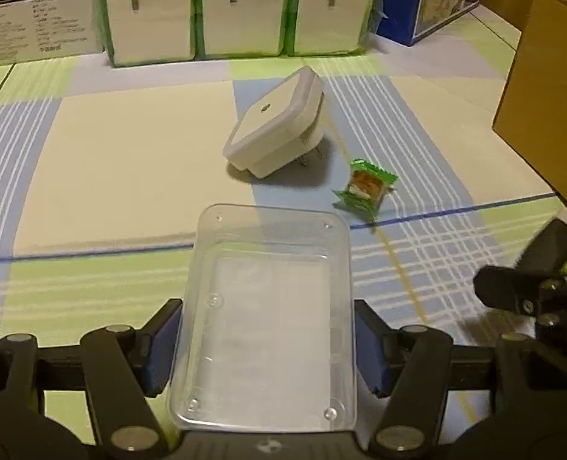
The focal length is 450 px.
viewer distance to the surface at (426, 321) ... 22.5 centimetres.
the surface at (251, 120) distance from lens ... 27.5 centimetres.
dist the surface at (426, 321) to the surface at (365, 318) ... 11.0 centimetres.
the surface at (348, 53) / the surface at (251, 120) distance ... 20.3 centimetres.
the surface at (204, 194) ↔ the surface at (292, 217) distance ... 12.7 centimetres.
